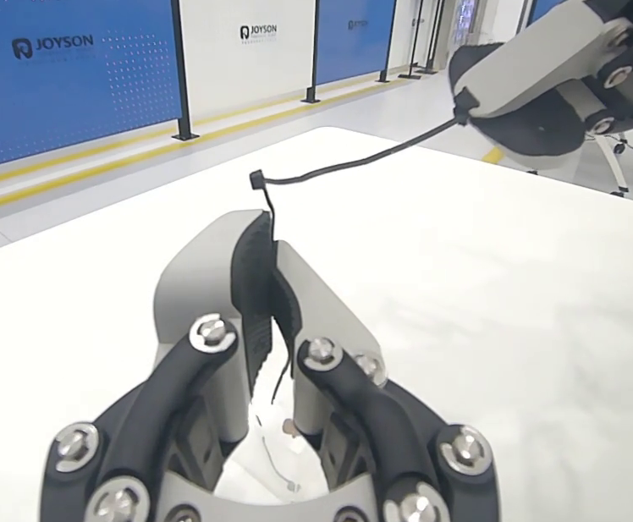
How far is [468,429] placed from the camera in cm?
8.1

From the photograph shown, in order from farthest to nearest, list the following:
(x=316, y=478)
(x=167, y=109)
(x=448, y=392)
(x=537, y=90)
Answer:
(x=167, y=109) → (x=448, y=392) → (x=316, y=478) → (x=537, y=90)

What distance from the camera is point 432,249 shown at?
43.6cm

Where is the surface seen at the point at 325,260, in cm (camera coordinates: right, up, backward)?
(0.9, 0.1, -40.8)

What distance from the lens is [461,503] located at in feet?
0.229

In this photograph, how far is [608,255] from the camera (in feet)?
1.454

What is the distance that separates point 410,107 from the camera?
3.395 m

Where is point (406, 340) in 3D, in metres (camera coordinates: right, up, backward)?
(0.069, -0.061, -0.327)

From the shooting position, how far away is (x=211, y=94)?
2.546 meters

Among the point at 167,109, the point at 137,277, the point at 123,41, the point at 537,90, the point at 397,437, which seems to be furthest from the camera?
the point at 167,109

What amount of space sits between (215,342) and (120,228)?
1.282 ft

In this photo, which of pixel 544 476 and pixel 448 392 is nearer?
pixel 544 476

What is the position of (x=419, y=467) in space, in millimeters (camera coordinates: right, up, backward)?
(17, -34, -70)

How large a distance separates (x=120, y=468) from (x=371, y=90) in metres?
4.203

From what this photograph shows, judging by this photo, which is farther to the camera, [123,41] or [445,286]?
[123,41]

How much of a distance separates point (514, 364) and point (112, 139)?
2.527 meters

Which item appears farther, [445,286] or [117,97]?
[117,97]

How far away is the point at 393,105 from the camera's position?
11.147ft

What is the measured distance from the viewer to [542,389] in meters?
0.298

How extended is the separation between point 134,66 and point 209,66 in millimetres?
597

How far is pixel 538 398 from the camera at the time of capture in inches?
11.49

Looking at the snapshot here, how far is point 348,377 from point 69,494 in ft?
0.180

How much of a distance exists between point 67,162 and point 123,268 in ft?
6.790
